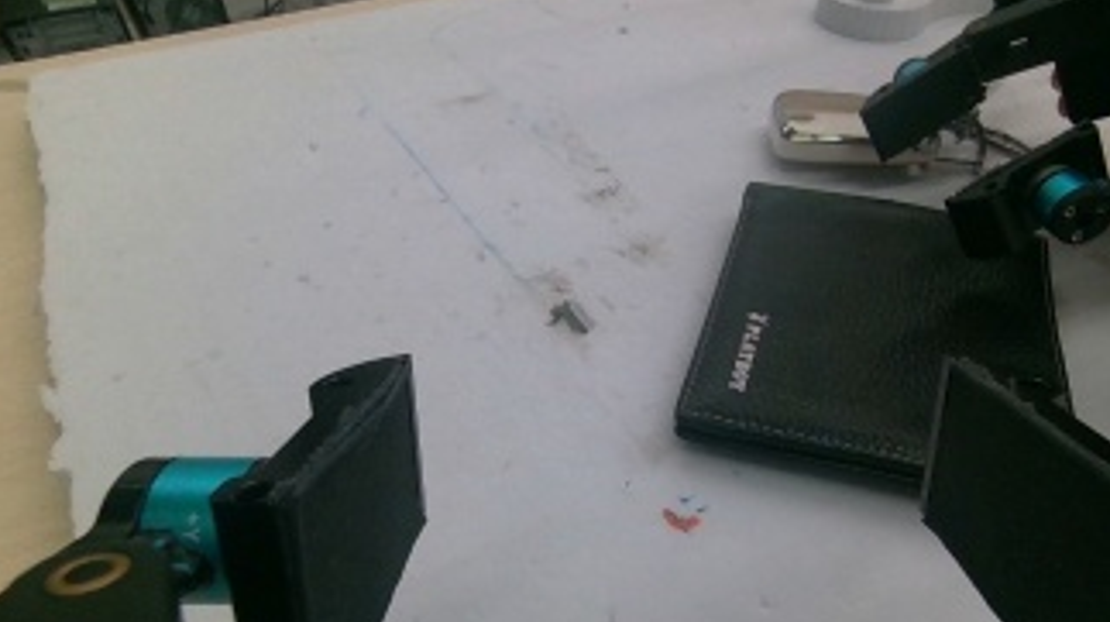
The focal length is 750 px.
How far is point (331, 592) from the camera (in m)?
0.077
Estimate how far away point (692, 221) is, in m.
0.274
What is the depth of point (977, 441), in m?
0.095
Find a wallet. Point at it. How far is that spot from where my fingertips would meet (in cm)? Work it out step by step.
Where the fingertips would meet: pixel (675, 408), depth: about 11.2 cm
Wallet: pixel (853, 297), depth: about 22.3 cm
Ahead = object depth - fingertip depth = 22.3 - 11.2 = 11.1 cm
Right of the fingertips: about 6.3 cm
Down from the fingertips: about -3.1 cm
Distance = sqrt(ahead^2 + right^2 + down^2) = sqrt(11.1^2 + 6.3^2 + (-3.1)^2) = 13.1 cm
